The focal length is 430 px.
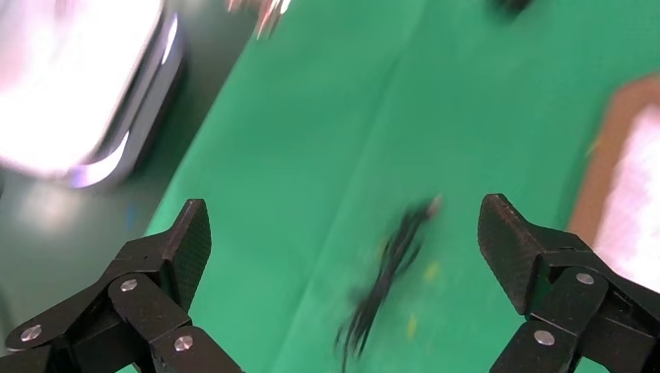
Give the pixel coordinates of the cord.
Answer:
[388, 271]

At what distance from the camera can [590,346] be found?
103 mm

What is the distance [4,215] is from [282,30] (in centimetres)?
32.4

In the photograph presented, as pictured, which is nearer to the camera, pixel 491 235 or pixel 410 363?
pixel 491 235

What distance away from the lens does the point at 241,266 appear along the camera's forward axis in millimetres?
416

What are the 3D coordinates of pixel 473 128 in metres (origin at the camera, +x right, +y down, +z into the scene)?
(0.159, -0.065, 0.483)

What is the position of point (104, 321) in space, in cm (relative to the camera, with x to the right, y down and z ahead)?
(-5.1, 3.1, 9.5)

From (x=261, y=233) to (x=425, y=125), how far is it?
0.689 ft

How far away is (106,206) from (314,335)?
0.241 metres

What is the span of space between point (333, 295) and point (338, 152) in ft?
0.479

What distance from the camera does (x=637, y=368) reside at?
0.316 feet

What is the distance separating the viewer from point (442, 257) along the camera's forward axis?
0.458 meters

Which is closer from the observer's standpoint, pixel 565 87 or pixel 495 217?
pixel 495 217

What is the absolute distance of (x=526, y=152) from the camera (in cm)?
49.4

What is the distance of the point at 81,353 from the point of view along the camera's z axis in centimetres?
8.9

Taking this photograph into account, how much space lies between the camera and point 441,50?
480mm

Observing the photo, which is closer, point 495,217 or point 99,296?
point 99,296

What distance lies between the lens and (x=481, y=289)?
464mm
